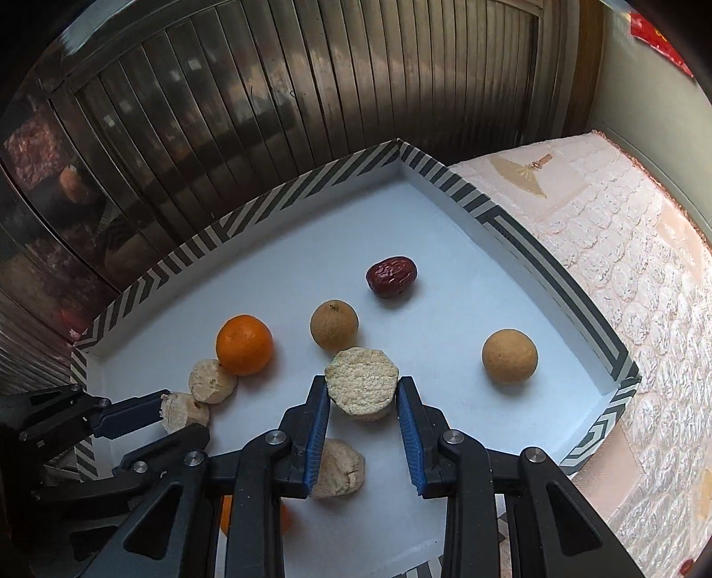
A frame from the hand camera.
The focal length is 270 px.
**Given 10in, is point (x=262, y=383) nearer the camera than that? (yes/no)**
Yes.

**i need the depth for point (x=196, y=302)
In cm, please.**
17.7cm.

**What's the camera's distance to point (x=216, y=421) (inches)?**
5.3in.

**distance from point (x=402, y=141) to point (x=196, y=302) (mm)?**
193mm.

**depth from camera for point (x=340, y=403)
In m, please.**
0.111m.

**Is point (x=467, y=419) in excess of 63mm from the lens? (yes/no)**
Yes.

